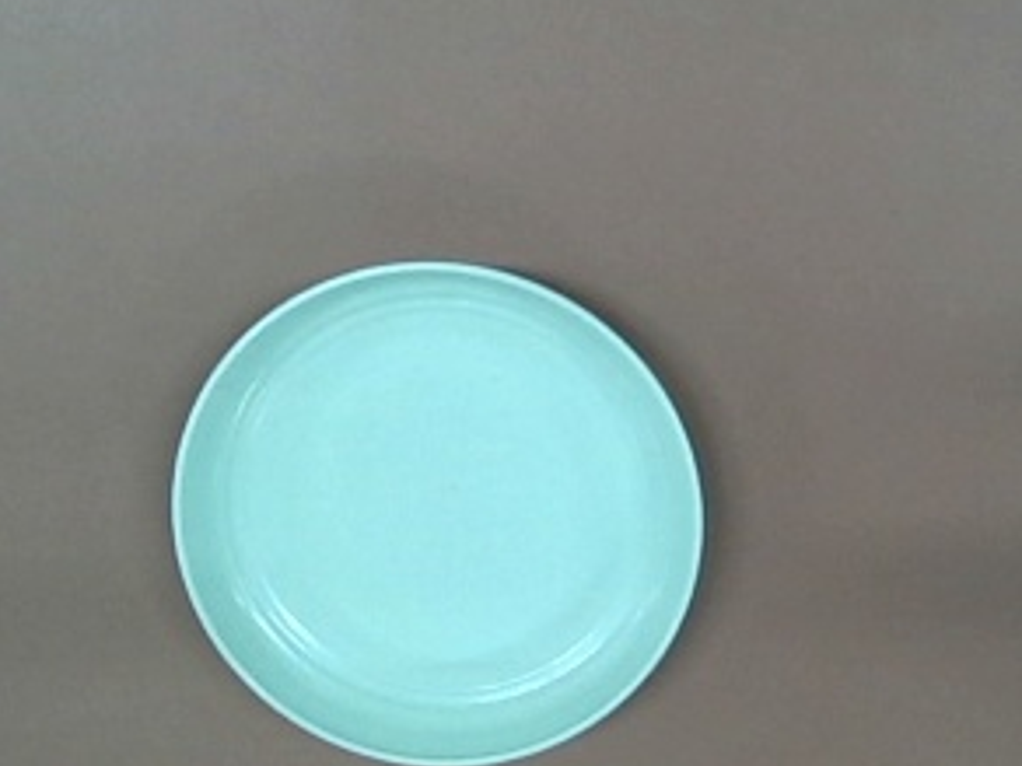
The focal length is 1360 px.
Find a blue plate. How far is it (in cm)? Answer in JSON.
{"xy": [435, 473], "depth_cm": 52.5}
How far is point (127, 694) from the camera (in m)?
0.55
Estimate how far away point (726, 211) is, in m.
0.50
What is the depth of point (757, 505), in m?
0.53
